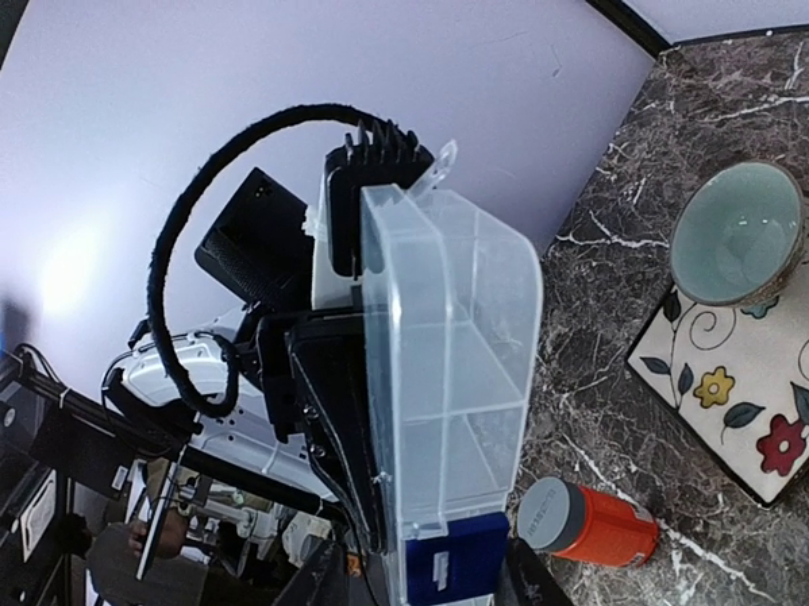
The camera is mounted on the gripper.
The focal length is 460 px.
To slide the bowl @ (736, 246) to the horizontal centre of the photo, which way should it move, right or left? left
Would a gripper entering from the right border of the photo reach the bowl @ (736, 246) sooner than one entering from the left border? yes
